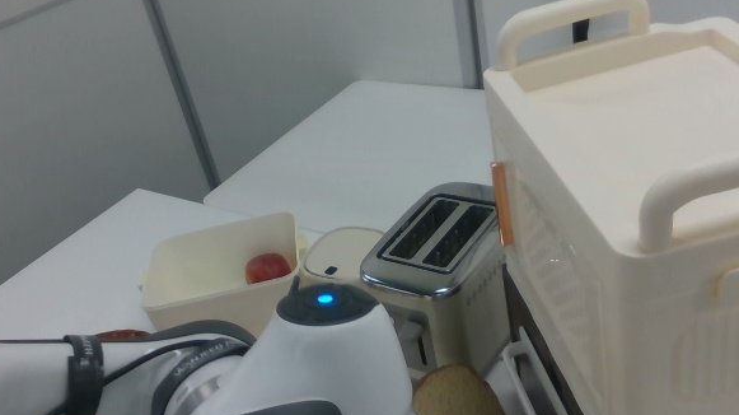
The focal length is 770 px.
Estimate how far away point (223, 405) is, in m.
0.497
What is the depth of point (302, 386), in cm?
50.0
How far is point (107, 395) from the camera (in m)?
0.561
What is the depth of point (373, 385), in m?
0.514
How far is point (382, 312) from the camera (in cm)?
52.6
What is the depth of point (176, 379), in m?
0.549
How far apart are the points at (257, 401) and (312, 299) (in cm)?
7.9
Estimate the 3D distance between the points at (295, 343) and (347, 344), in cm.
3.4
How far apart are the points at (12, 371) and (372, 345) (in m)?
0.237
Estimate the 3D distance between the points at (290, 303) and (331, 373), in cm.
5.7
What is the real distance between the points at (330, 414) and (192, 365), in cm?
11.2
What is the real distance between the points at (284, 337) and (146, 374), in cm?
13.1
